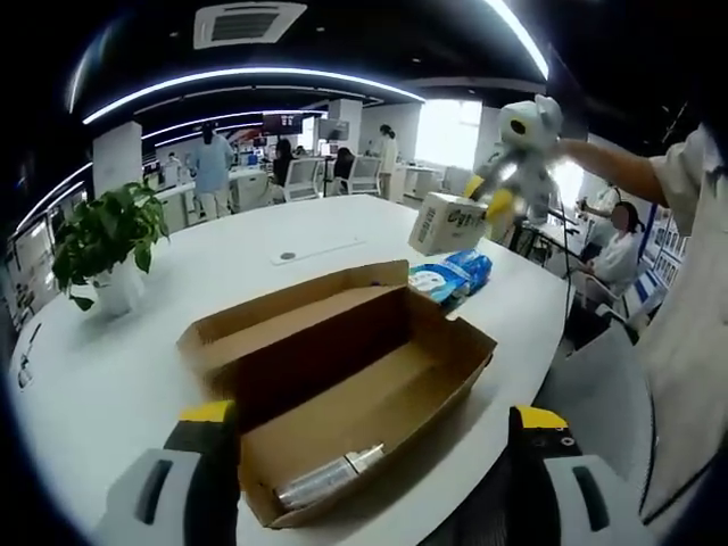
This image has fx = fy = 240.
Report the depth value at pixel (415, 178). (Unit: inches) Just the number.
176.6
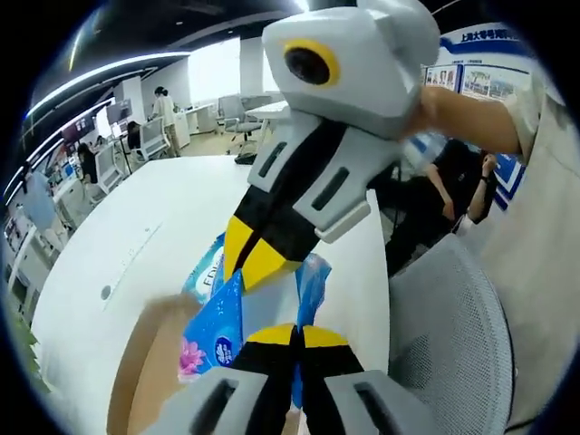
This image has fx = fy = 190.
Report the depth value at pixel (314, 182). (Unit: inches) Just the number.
4.1
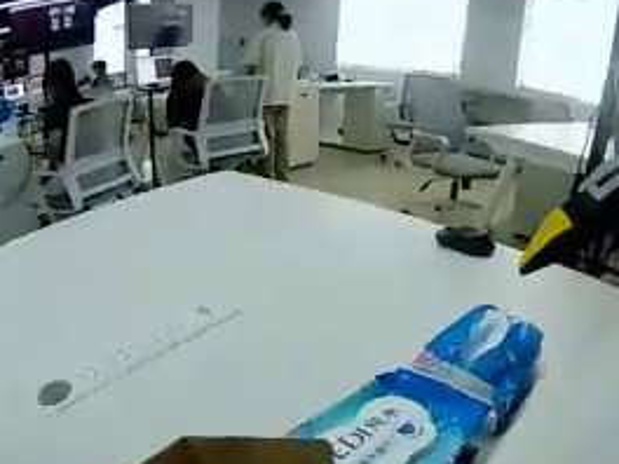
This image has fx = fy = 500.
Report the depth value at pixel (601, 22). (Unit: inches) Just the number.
140.9
